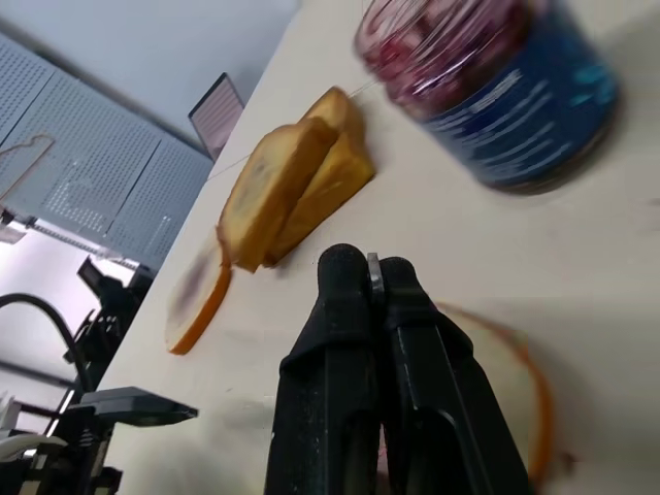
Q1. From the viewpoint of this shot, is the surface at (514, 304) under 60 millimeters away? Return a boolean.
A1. False

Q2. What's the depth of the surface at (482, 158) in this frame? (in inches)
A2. 5.6 inches

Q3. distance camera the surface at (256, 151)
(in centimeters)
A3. 36.2 centimeters

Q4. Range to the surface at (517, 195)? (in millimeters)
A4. 160 millimeters

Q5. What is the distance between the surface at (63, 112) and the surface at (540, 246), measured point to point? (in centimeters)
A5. 152.8 centimeters

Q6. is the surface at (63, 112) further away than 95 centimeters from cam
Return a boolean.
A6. True

